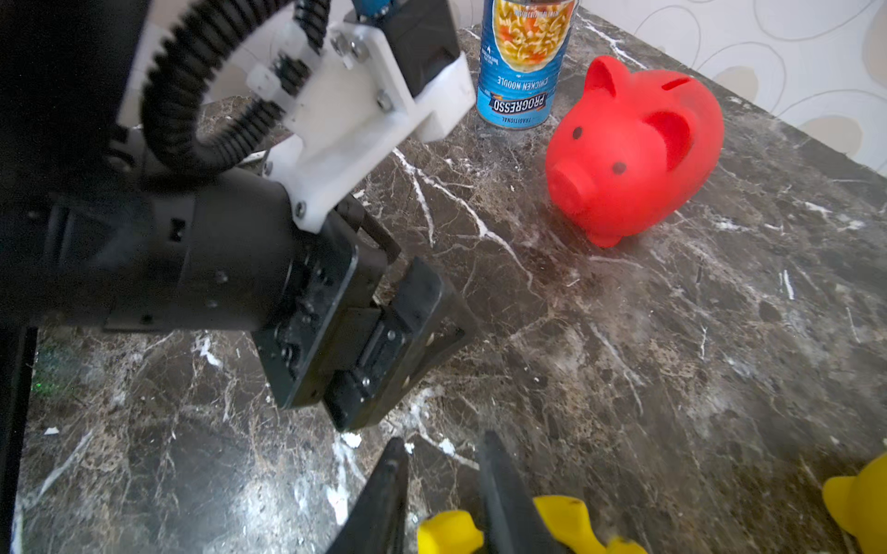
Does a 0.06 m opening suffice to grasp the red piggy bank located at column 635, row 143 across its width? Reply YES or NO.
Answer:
NO
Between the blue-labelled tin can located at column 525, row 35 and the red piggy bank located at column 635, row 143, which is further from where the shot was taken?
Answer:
blue-labelled tin can
